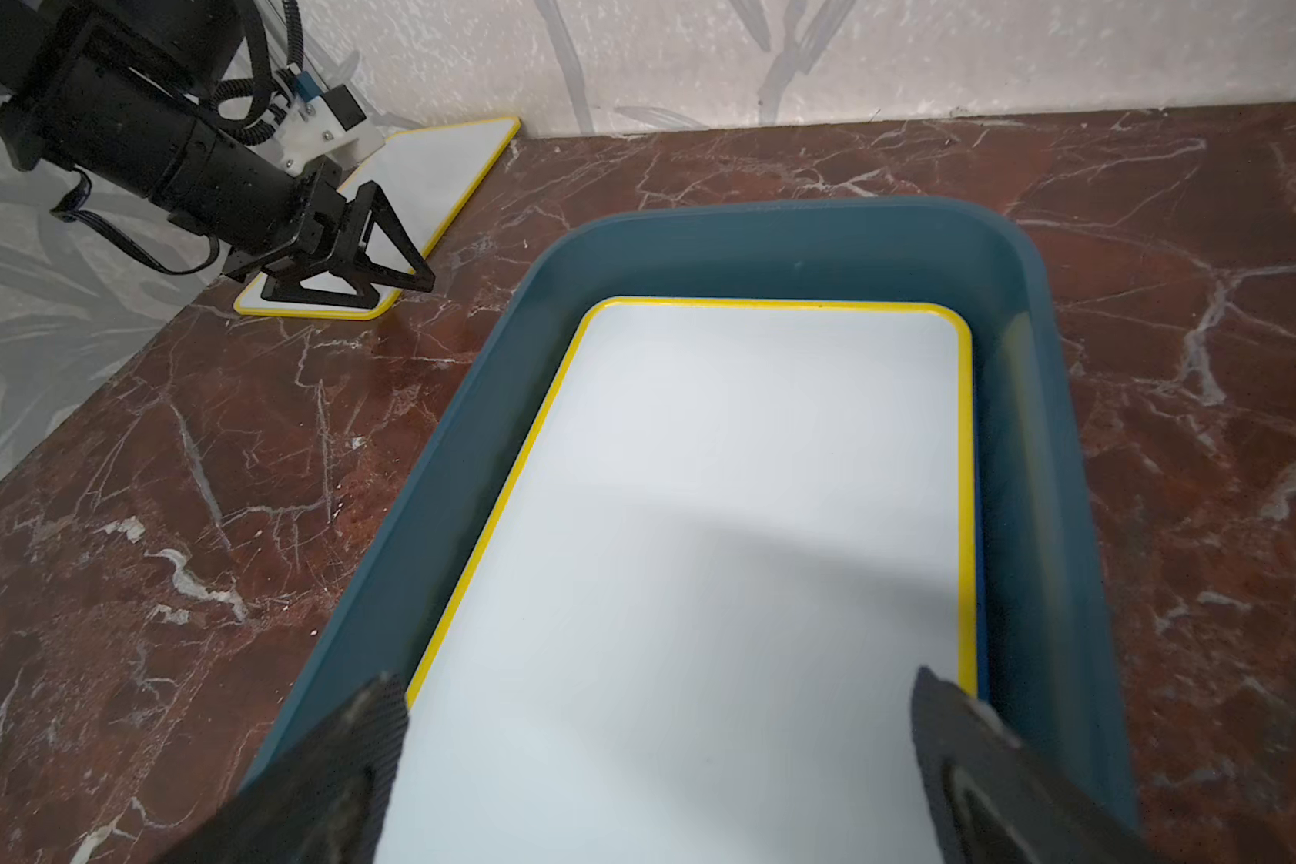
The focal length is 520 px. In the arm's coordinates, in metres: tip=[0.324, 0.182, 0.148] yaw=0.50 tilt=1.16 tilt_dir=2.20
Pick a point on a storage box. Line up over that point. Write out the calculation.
Storage box: pixel (773, 252)
Spot straight below the gripper: (745, 776)
Error right in the image ≈ 0.041 m
Error up in the image ≈ 0.226 m
Image right, in the arm's axes = (cos(yaw), sin(yaw)) = (cos(0.50), sin(0.50)) = (0.878, 0.479)
Image up, in the arm's axes = (-sin(yaw), cos(yaw)) = (-0.479, 0.878)
Move = error right × image right + error up × image up = 0.041 × (0.878, 0.479) + 0.226 × (-0.479, 0.878) = (-0.072, 0.218) m
Target = tip + move = (0.324, 0.182) + (-0.072, 0.218) = (0.252, 0.400) m
Length of the move = √((-0.072)² + 0.218²) = 0.230 m
Lined up to begin with (within 0.02 m)? 0.230 ≥ 0.02, so no
